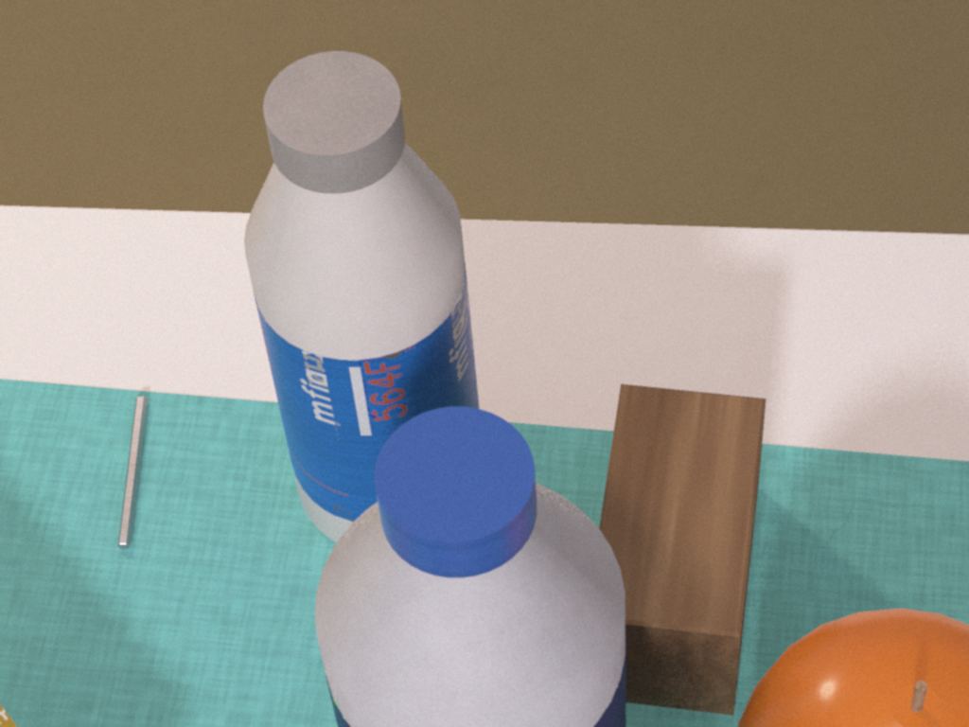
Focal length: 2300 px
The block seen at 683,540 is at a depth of 55.7 cm.
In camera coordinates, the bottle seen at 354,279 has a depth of 51.6 cm.
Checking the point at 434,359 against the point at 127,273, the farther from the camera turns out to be the point at 127,273.
